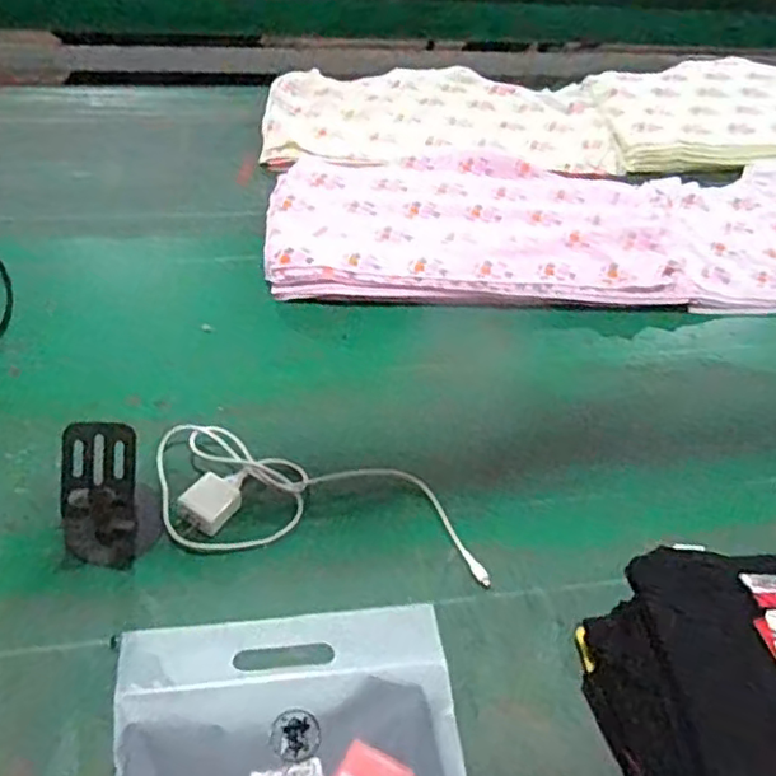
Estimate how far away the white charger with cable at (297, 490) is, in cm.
68.8
